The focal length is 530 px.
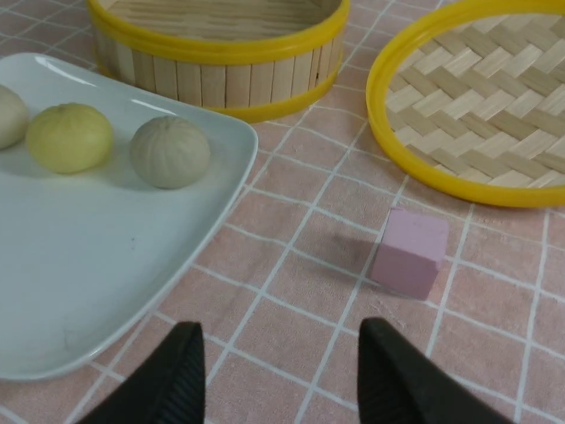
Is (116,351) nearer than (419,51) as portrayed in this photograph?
Yes

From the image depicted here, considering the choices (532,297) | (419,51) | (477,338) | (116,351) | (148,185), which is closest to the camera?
(116,351)

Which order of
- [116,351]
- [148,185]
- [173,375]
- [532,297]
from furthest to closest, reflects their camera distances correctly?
[148,185] → [532,297] → [116,351] → [173,375]

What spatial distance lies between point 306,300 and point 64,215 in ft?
0.536

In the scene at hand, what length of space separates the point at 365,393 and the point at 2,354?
22.3 cm

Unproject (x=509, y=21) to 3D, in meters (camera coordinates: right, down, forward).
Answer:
(0.194, -0.164, 0.473)

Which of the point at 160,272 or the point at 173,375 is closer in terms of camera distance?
the point at 173,375

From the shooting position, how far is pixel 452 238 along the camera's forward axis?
35.4 centimetres

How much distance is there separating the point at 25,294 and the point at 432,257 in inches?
8.93

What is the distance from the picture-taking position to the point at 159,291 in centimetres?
27.9

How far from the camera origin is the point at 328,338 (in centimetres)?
29.3

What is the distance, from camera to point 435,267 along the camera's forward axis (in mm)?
296

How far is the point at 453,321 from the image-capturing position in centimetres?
30.8

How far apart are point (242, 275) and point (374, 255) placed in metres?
0.085

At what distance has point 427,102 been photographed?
0.448 m

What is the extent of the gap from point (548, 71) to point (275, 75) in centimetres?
22.0

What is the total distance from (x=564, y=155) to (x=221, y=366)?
27.8 centimetres

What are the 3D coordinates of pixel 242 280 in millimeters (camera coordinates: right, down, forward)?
(-24, 41, 316)

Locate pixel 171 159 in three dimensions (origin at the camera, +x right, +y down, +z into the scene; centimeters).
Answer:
(-7.1, -3.3, 33.9)

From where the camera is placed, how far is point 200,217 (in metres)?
0.340

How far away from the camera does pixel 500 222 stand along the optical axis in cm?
36.9

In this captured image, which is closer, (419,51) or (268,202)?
(268,202)

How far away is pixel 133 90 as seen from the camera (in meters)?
0.414
